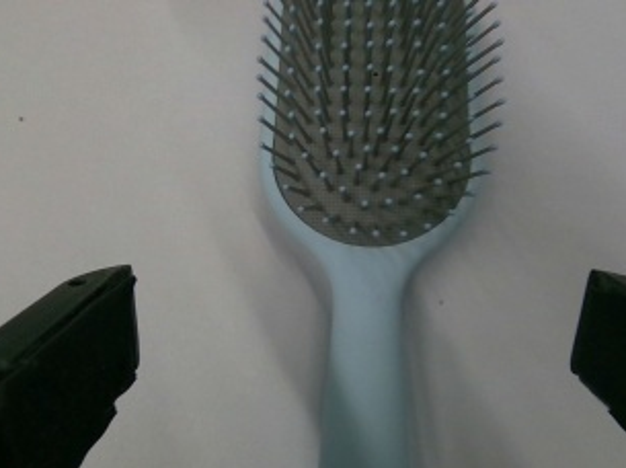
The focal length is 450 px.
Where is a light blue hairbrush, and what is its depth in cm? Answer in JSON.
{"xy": [378, 85], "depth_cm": 13.3}
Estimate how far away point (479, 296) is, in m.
0.144
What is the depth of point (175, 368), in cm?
14.7
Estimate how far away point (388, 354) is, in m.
0.132
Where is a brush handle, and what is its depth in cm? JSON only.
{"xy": [366, 456], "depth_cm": 12.5}
